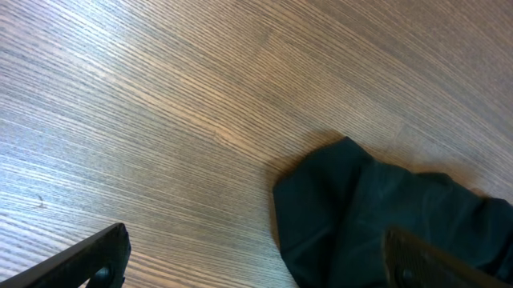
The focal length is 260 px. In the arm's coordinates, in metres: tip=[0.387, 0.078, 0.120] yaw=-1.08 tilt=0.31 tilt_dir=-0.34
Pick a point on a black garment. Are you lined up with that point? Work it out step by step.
Black garment: pixel (348, 195)
Going straight down, the gripper lands at: (219, 146)
Offset right in the picture: about 0.123 m
Offset up in the picture: about -0.056 m
Picture right, in the arm's axes = (cos(yaw), sin(yaw)) = (cos(-1.08), sin(-1.08)) = (0.471, -0.882)
Picture up, in the arm's axes = (-sin(yaw), cos(yaw)) = (0.882, 0.471)
Move = offset right * picture right + offset up * picture up = 0.123 * (0.471, -0.882) + (-0.056) * (0.882, 0.471) = (0.009, -0.135) m
Target = tip + move = (0.387, 0.078) + (0.009, -0.135) = (0.396, -0.057) m
Length of the move = sqrt(0.009^2 + (-0.135)^2) = 0.135 m
Lined up (within 0.02 m)? 0.135 >= 0.02, so no
